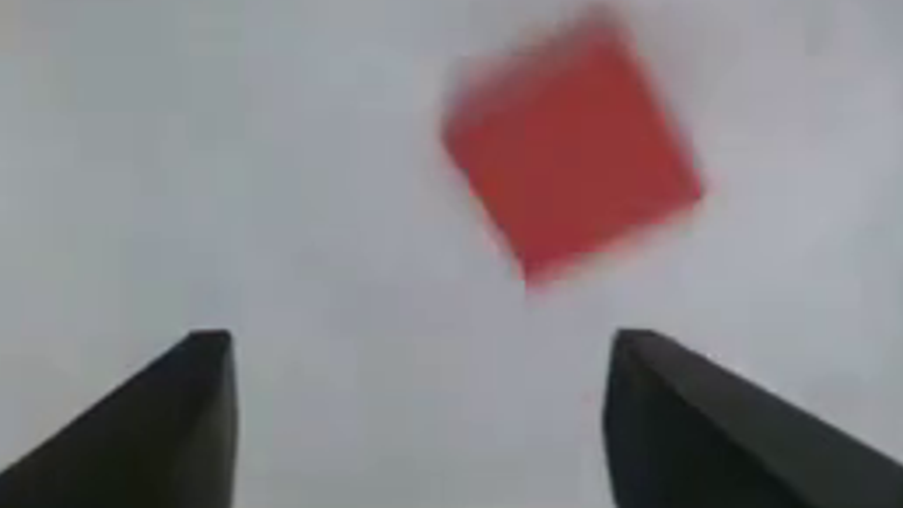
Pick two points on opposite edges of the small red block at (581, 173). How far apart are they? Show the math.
Physical size: about 3.6 cm
Edges: (516, 56), (618, 240)
Size in pixels = sqrt((618 - 516)^2 + (240 - 56)^2) = 210 px
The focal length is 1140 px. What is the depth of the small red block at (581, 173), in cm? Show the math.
Depth = focal length * physical size / size in pixels = 1140 * 3.6 / 210 = 19.5 cm
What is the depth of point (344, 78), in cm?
20.8
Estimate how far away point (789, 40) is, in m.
0.19
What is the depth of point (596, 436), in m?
0.22
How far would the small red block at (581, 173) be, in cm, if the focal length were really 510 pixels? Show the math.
Depth = focal length * physical size / size in pixels = 510 * 3.6 / 210 = 8.7 cm
